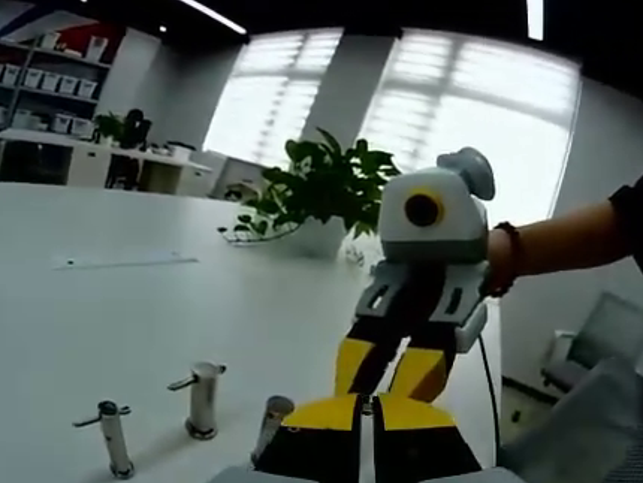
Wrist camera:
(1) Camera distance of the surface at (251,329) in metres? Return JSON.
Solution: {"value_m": 0.40}
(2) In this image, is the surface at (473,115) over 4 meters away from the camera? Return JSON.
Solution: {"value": false}
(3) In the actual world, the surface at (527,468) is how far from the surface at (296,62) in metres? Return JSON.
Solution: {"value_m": 4.03}
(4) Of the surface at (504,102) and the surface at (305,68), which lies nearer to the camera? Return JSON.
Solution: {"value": "surface at (504,102)"}
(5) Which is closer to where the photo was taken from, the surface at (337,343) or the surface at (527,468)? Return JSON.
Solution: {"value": "surface at (527,468)"}
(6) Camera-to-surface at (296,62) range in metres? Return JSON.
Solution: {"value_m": 3.40}
